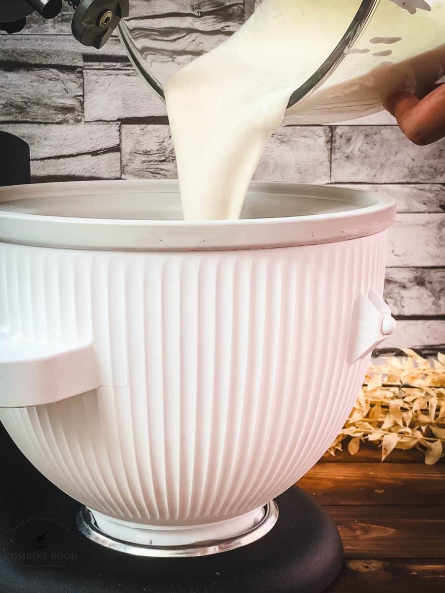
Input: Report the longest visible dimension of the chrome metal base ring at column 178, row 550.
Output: 110 millimetres
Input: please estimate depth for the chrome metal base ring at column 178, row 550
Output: 655 millimetres
